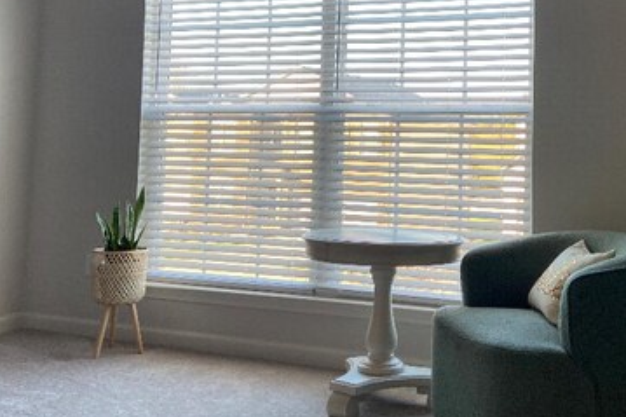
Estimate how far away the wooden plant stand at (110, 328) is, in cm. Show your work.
Endpoints: (137, 303), (137, 353)
True span ≈ 24.7 cm
Apparent span = 353 - 303 = 50 px
Focal length ≈ 840 px
Depth = focal length * true span / apparent span = 840 * 24.7 / 50 = 415.0 cm
